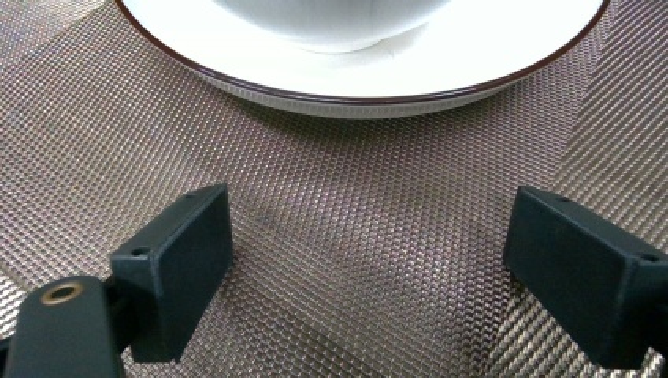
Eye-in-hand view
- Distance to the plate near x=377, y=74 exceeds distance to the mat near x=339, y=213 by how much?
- 2.1 cm
